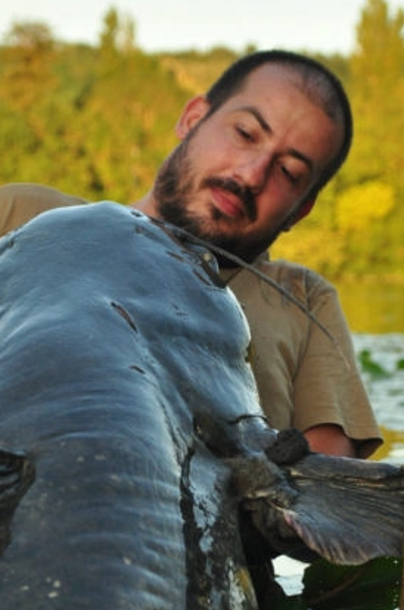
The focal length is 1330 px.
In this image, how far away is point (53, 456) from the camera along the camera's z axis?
175 centimetres

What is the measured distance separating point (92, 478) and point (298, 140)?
6.80 ft

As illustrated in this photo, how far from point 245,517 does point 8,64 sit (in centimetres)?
7243

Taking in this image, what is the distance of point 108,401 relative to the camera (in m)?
1.82

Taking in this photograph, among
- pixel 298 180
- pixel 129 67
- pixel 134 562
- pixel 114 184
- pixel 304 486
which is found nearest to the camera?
pixel 134 562

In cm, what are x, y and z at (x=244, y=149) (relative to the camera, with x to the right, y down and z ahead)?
(11, -42, 362)

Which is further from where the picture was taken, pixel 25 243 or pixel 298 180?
pixel 298 180

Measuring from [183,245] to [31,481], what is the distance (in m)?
0.75

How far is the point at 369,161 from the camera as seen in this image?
51280 mm

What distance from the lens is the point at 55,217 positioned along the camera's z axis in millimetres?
2273

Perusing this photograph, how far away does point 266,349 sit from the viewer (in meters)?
3.48

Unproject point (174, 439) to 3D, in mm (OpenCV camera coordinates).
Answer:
(-38, 189, 1858)

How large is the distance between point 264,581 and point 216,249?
59 cm

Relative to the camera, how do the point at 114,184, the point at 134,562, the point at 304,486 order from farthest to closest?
the point at 114,184 > the point at 304,486 > the point at 134,562

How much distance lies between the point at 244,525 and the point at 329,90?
1948mm

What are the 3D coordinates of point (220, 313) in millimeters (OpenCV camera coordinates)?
(30, 13, 2195)

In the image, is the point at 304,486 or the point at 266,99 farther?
the point at 266,99

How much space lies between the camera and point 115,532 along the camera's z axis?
1686mm

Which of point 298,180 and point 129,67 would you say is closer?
point 298,180

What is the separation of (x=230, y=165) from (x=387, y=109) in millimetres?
68004

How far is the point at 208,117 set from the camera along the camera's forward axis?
12.4 feet

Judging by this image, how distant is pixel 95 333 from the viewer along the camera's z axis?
192 cm

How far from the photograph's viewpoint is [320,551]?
190 centimetres
